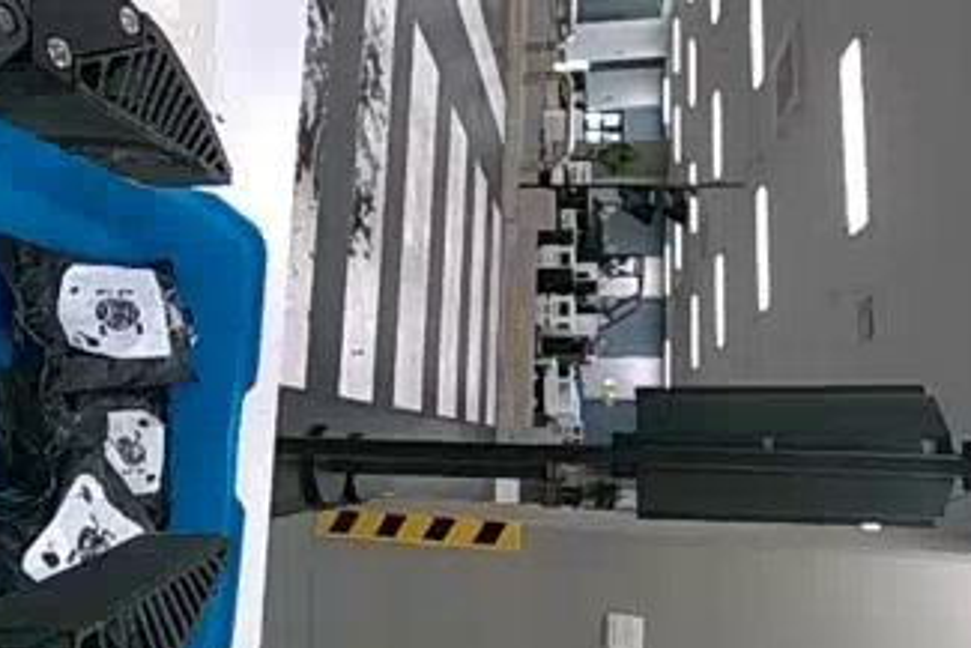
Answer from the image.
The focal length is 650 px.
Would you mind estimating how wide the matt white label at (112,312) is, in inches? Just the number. 2.4
